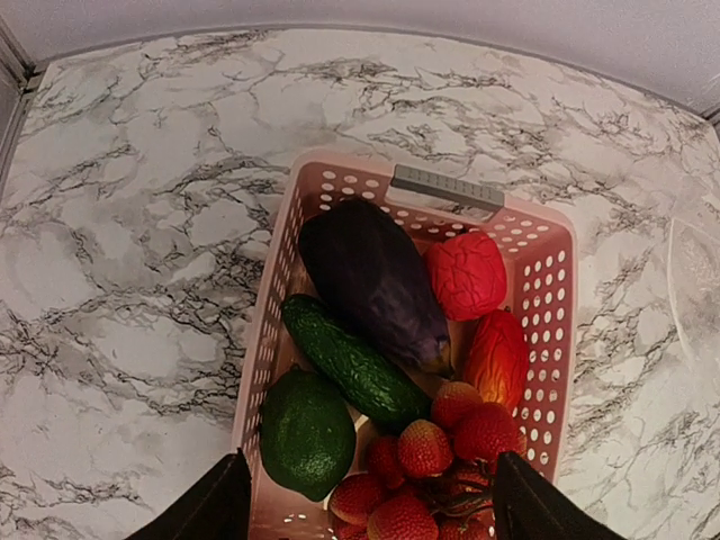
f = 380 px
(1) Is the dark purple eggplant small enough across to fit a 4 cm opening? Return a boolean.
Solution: False
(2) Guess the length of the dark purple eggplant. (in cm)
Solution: 12.7 cm
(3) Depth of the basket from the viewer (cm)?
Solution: 27.8 cm
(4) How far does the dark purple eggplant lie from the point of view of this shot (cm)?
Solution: 24.2 cm
